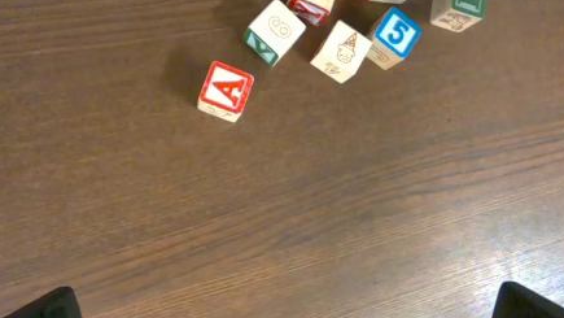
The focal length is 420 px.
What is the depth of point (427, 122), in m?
0.349
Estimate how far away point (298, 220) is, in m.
0.317
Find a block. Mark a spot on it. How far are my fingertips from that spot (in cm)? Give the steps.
Where the fingertips would meet: at (286, 308), depth ≈ 9.5 cm
Block: at (458, 9), depth ≈ 32.9 cm
Ahead = object depth - fingertip depth = 32.9 - 9.5 = 23.4 cm
Right of the fingertips ≈ 13.3 cm
Down from the fingertips ≈ -15.1 cm
Total distance = √(ahead² + right² + down²) = √(23.4² + 13.3² + (-15.1)²) = 30.9 cm
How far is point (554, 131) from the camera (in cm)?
37.8
